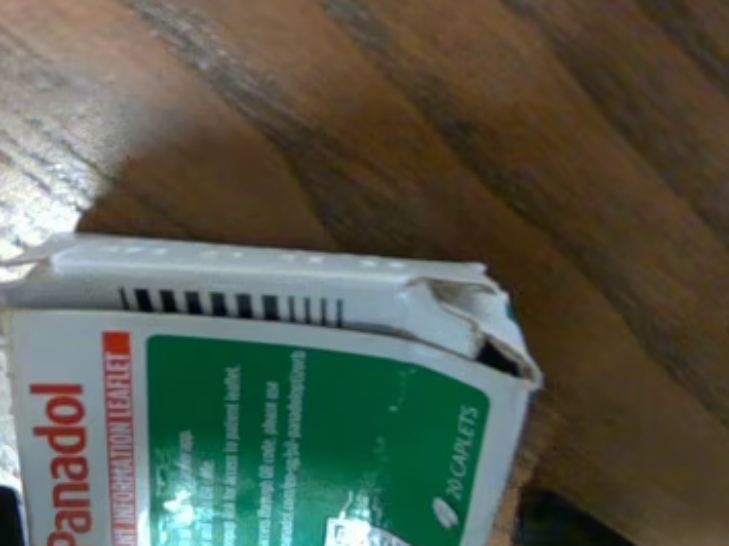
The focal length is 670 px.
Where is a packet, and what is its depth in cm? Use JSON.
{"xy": [272, 395], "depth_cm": 6.5}
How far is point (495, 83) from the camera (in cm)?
7.5
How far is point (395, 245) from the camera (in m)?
0.083
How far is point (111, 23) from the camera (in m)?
0.077
